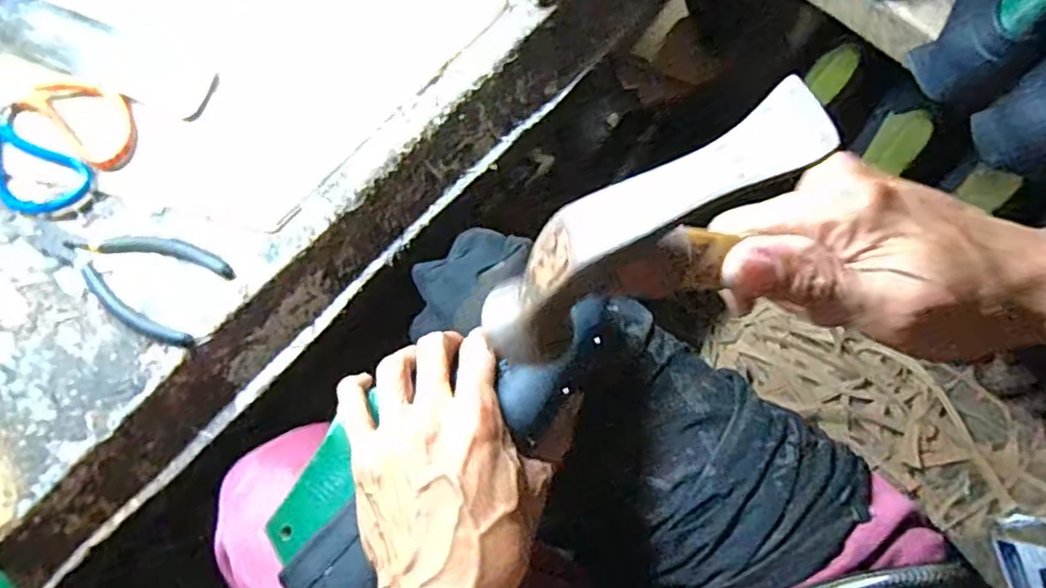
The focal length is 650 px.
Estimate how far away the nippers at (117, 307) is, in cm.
45.0
